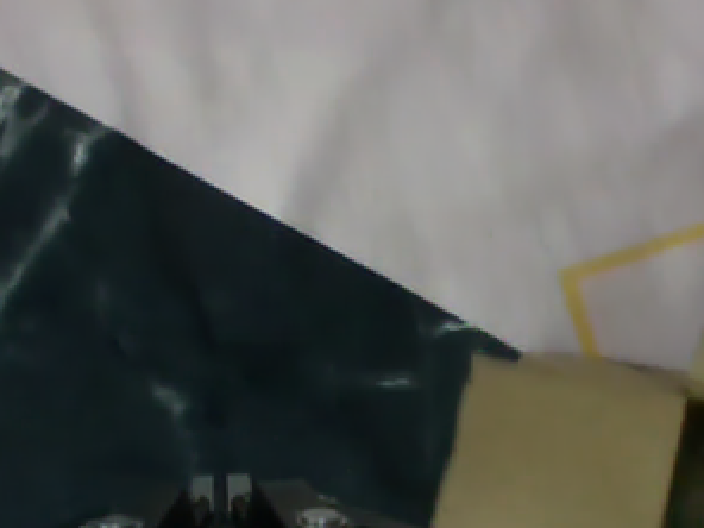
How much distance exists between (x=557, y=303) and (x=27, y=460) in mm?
199

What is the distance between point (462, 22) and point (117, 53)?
12.6cm

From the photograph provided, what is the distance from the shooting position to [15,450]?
0.378 meters

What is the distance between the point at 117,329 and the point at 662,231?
20.0 cm

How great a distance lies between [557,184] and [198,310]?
0.138 meters

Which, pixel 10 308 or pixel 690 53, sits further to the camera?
pixel 690 53

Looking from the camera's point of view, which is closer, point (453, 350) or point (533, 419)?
point (533, 419)

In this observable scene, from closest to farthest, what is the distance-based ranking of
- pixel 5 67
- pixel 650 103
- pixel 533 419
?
1. pixel 533 419
2. pixel 5 67
3. pixel 650 103

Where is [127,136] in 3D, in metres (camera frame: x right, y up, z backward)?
(-0.081, 0.046, -0.381)

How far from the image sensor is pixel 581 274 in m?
0.401

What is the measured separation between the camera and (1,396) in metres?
0.377

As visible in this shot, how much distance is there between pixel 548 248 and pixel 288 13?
0.417ft

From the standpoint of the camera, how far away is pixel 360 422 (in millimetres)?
392

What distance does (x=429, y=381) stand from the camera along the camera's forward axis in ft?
1.299

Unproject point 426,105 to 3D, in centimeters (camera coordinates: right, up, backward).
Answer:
(2.7, 5.8, -39.3)

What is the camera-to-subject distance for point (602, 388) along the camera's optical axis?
25.2 cm

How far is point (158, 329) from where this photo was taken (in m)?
0.383

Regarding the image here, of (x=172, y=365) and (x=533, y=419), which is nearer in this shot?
(x=533, y=419)

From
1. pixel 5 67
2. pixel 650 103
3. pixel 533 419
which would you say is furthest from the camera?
pixel 650 103

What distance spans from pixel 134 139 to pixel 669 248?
0.648ft

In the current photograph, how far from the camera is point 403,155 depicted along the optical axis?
392 mm

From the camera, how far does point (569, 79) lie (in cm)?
39.8

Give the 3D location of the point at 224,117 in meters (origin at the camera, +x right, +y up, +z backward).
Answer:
(-0.046, 0.053, -0.385)
